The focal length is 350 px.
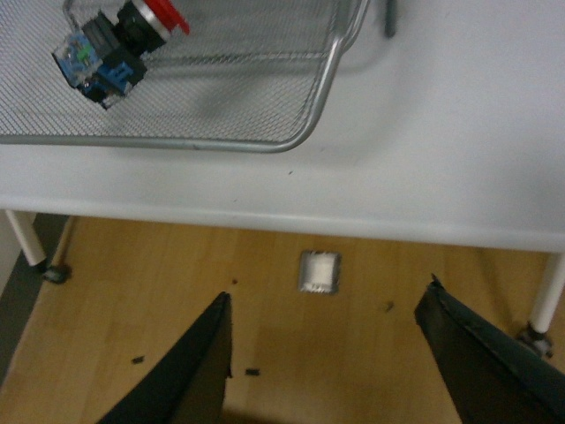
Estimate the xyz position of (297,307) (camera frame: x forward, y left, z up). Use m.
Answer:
(1.021, -0.044, -0.266)

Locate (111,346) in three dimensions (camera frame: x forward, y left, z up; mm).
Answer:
(1128, 554, -422)

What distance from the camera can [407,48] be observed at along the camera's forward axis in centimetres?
29.9

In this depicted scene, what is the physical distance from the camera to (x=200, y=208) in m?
0.289

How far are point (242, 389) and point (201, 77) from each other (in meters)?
0.891

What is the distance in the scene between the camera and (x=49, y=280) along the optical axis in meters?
1.279

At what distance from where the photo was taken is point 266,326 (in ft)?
3.358

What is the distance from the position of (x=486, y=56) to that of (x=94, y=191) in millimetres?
356

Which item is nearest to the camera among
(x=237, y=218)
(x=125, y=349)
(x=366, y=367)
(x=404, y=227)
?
(x=404, y=227)

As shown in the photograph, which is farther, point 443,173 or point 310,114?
point 443,173

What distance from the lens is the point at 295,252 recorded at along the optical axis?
108.6cm

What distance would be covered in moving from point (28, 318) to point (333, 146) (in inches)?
56.45

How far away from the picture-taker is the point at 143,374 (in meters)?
0.068

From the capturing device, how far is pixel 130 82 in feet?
0.717

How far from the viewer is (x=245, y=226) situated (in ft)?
0.920

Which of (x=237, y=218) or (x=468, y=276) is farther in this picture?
(x=468, y=276)

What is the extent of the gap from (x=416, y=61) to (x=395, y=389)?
838mm

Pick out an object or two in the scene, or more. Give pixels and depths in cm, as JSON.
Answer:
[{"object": "wood floor", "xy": [132, 292], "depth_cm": 118.6}]
